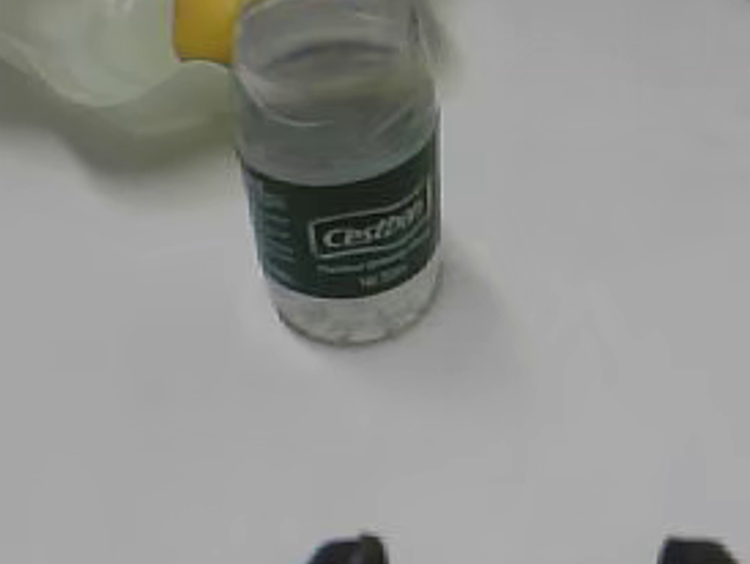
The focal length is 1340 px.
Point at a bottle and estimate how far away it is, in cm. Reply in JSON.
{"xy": [338, 113], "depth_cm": 38.5}
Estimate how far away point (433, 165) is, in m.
0.425
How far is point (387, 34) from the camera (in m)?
0.380
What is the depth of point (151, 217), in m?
0.498
